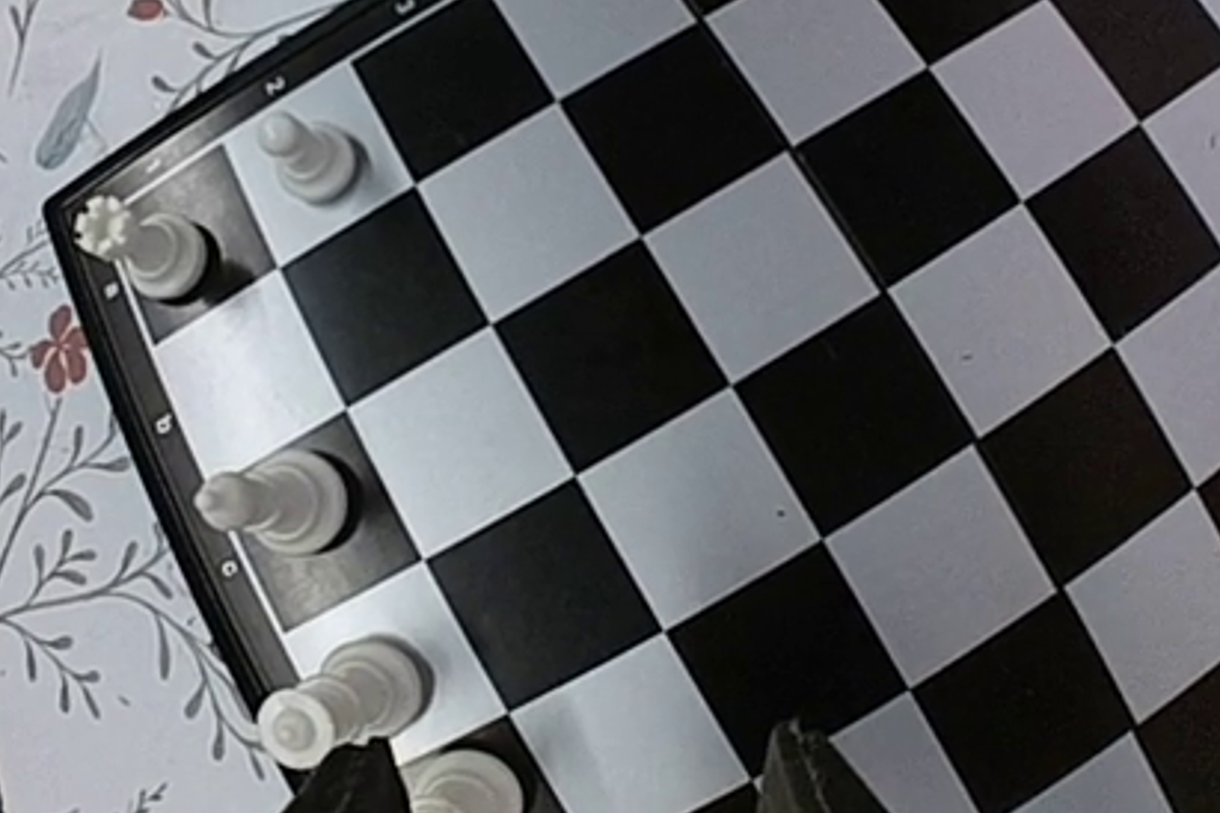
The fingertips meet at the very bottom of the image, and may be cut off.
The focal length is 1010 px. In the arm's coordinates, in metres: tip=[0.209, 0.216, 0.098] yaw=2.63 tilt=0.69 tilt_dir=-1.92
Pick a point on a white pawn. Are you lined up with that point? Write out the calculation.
White pawn: at (336, 695)
Spot straight below the gripper: (632, 670)
Error right in the picture ~ -0.043 m
Error up in the picture ~ 0.000 m
Picture right, in the arm's axes = (cos(yaw), sin(yaw)) = (cos(2.63), sin(2.63)) = (-0.872, 0.490)
Picture up, in the arm's axes = (-sin(yaw), cos(yaw)) = (-0.490, -0.872)
Move = error right * picture right + error up * picture up = -0.043 * (-0.872, 0.490) + 0.000 * (-0.490, -0.872) = (0.037, -0.021) m
Target = tip + move = (0.209, 0.216) + (0.037, -0.021) = (0.246, 0.195) m
Distance to move = sqrt(0.037**2 + (-0.021)**2) = 0.043 m
Lined up (within 0.02 m)? 0.043 >= 0.02, so no
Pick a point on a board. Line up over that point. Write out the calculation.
Board: at (903, 301)
Spot straight below the gripper: (632, 670)
Error right in the picture ~ 0.051 m
Error up in the picture ~ 0.063 m
Picture right, in the arm's axes = (cos(yaw), sin(yaw)) = (cos(2.63), sin(2.63)) = (-0.872, 0.490)
Picture up, in the arm's axes = (-sin(yaw), cos(yaw)) = (-0.490, -0.872)
Move = error right * picture right + error up * picture up = 0.051 * (-0.872, 0.490) + 0.063 * (-0.490, -0.872) = (-0.075, -0.030) m
Target = tip + move = (0.209, 0.216) + (-0.075, -0.030) = (0.134, 0.186) m
Distance to move = sqrt((-0.075)**2 + (-0.030)**2) = 0.081 m
Lined up before moving (within 0.02 m)? 0.081 >= 0.02, so no
